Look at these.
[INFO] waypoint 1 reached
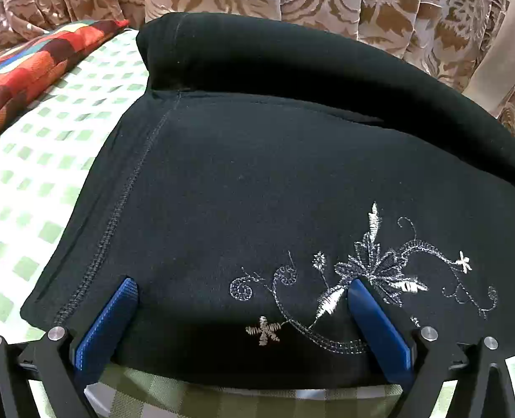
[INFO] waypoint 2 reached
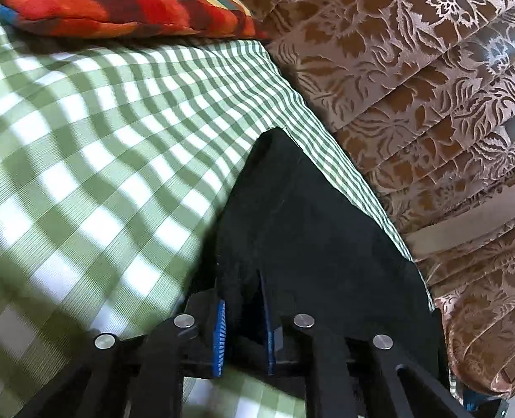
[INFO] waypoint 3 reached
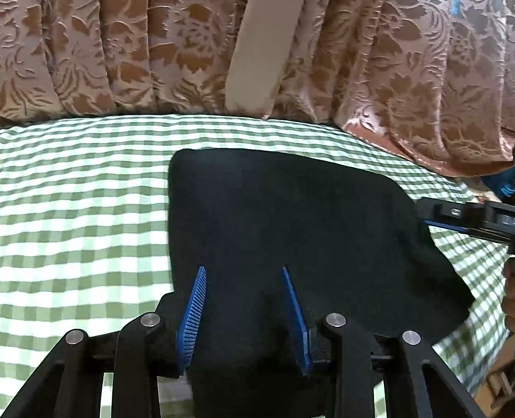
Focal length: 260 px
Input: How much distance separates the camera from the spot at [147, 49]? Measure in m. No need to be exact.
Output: about 0.32 metres
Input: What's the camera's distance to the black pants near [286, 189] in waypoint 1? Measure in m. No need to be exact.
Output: about 0.14 metres
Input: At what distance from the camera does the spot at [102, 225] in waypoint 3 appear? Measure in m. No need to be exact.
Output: about 0.23 metres
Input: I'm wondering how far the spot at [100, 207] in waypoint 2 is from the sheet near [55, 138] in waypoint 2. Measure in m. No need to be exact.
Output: about 0.04 metres
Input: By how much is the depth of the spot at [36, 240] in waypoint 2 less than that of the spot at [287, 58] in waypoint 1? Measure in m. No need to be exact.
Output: 0.10 metres
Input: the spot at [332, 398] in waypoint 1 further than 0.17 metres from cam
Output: no
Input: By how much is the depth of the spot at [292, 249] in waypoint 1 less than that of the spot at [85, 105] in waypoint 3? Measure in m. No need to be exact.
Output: 0.25 metres
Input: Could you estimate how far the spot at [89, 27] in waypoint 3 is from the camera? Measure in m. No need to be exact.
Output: about 0.25 metres
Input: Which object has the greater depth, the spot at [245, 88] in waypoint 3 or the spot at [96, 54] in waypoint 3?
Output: the spot at [245, 88] in waypoint 3
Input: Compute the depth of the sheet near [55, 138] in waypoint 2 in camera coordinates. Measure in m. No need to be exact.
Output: about 0.09 metres
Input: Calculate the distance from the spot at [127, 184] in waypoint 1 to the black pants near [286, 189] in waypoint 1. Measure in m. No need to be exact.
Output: about 0.09 metres
